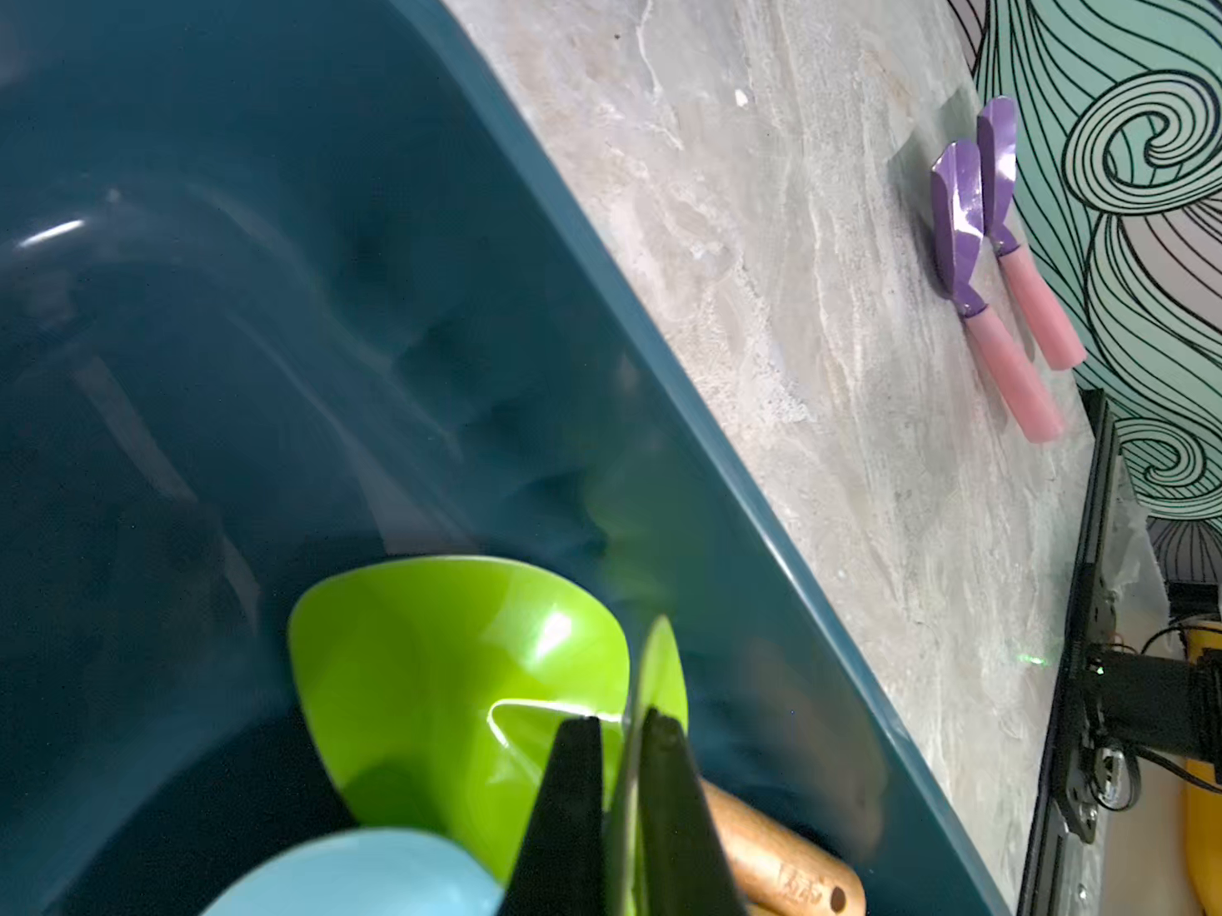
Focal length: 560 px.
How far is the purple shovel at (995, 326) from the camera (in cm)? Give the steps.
Real size ≈ 19.5 cm
Edges: (942, 155), (1031, 441)
Size in the image = √((1031 − 942)² + (441 − 155)²) = 300 px
Distance from the camera = focal length × real size ÷ size in the image = 560 × 19.5 ÷ 300 = 36.4 cm
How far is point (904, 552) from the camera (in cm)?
29.3
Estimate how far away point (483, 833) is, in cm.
12.0
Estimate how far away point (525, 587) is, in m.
0.137
